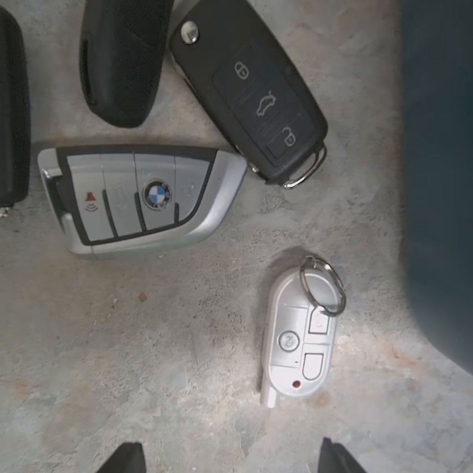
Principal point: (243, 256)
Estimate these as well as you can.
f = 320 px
quick one: x, y, z of the silver key fob from the camera in inches? axes x right, y down, z forward.
[-1.4, -1.0, 4.7]
